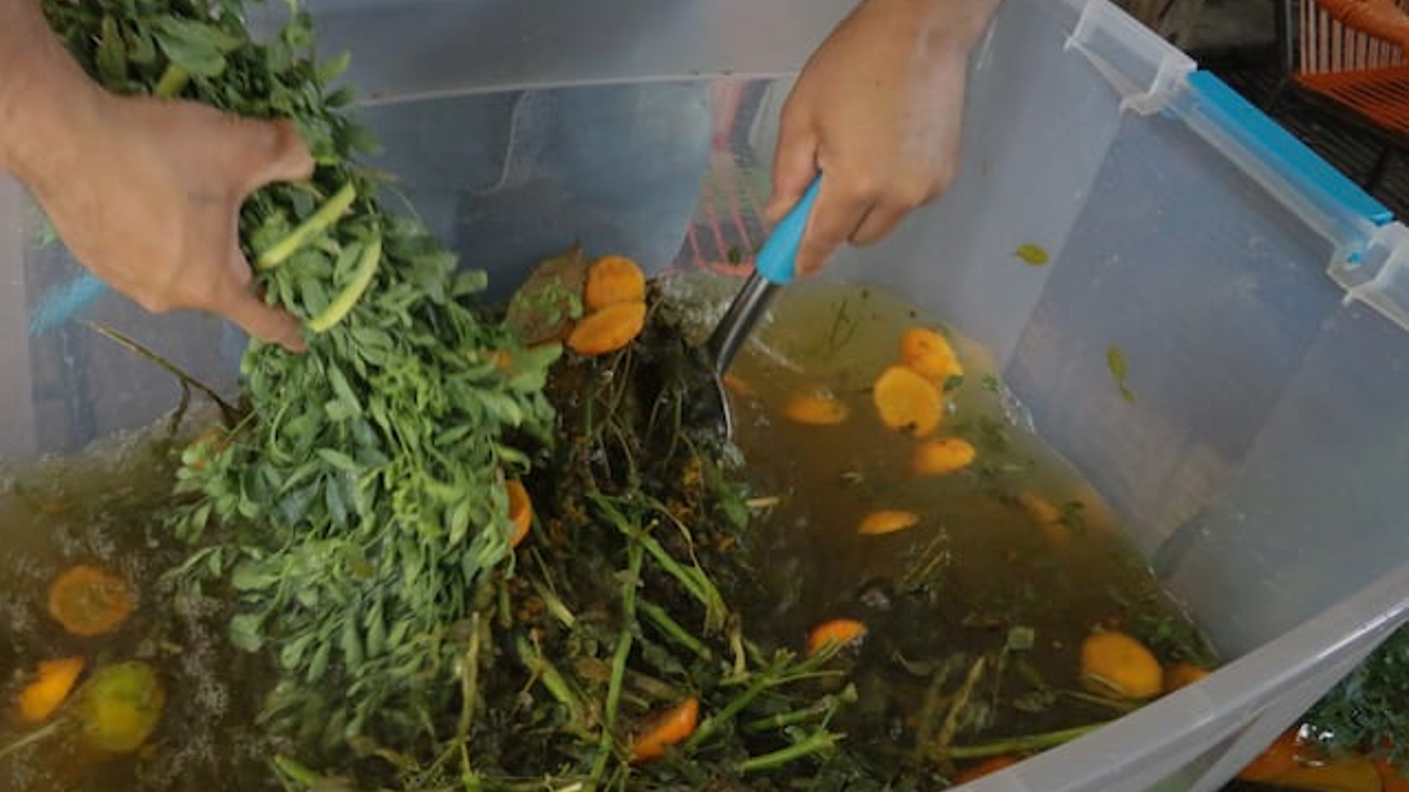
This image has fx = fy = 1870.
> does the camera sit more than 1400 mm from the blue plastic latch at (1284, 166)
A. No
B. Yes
A
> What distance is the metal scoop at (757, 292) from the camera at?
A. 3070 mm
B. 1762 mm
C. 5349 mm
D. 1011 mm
D
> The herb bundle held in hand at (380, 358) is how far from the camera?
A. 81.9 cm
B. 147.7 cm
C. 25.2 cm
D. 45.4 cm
A
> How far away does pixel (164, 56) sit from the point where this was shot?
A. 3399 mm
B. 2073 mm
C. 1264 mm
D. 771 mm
D
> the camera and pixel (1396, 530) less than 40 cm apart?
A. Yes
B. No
B
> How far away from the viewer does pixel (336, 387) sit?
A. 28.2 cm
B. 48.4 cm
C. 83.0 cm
C
